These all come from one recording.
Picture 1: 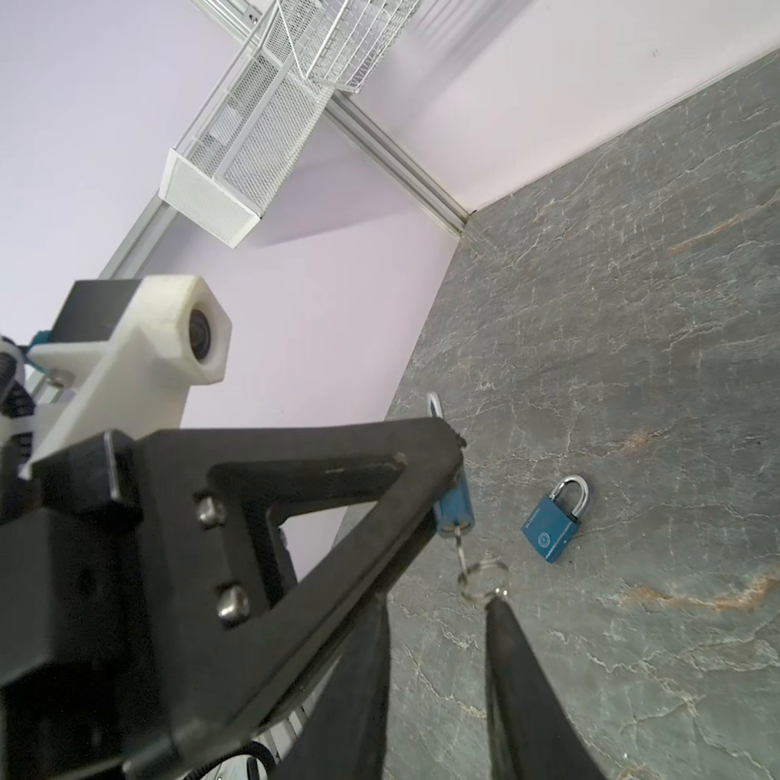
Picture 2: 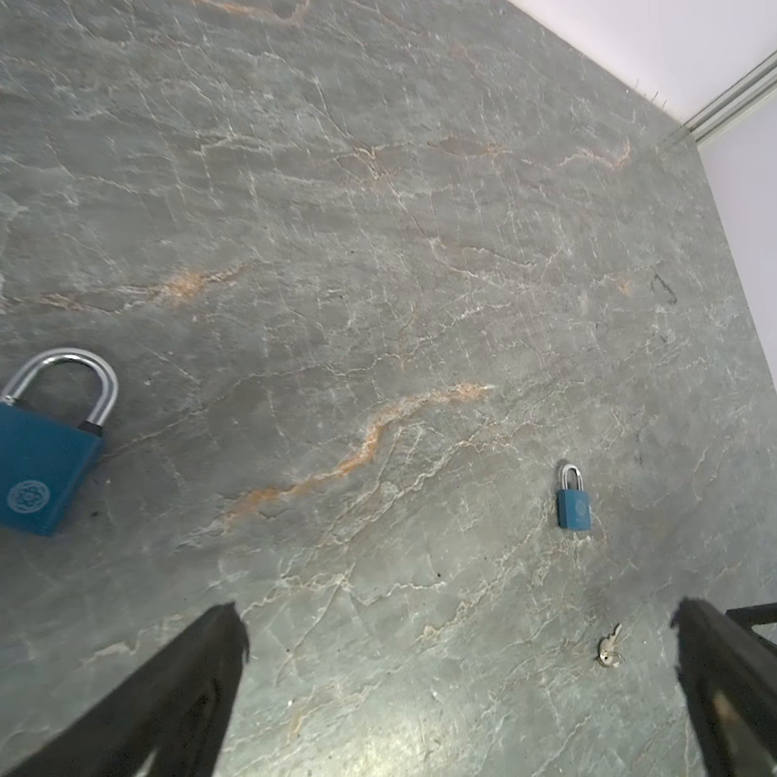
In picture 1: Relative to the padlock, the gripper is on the left.
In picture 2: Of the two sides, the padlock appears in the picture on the left.
